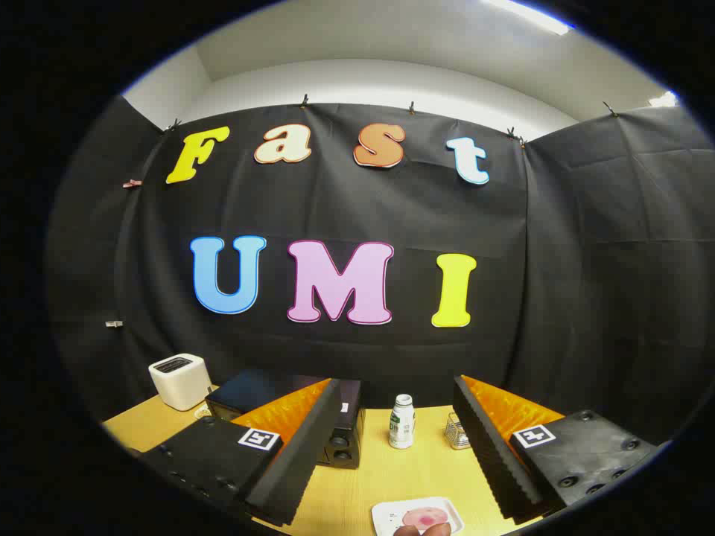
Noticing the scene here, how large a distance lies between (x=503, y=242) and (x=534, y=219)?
0.806 feet

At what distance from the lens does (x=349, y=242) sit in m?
0.854

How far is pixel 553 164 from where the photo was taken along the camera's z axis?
32.10 inches

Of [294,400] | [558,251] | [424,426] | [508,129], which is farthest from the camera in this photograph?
[508,129]

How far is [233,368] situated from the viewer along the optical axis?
0.798 meters

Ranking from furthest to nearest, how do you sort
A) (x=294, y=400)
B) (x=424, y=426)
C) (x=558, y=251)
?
(x=558, y=251), (x=424, y=426), (x=294, y=400)

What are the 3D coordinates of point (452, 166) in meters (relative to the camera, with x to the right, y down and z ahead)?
(0.391, -0.516, 0.919)

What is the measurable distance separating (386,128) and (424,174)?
0.328 meters

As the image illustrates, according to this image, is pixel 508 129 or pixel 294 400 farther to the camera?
pixel 508 129

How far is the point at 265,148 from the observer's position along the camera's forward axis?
2.940 feet

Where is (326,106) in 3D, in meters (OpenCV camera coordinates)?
(-0.194, -0.883, 0.916)

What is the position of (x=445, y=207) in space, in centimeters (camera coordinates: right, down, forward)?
(33.8, -27.9, 88.9)

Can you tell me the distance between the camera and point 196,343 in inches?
31.58

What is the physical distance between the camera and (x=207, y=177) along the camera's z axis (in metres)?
0.870

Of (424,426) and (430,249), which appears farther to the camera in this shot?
(430,249)

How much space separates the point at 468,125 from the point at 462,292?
0.980m

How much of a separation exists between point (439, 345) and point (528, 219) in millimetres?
792

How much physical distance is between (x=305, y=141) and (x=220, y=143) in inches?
17.90

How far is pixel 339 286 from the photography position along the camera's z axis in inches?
32.71

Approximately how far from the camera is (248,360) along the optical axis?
0.802 metres

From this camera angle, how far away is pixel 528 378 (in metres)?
0.735

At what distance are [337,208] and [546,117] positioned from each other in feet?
5.856

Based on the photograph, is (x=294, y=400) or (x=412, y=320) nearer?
(x=294, y=400)
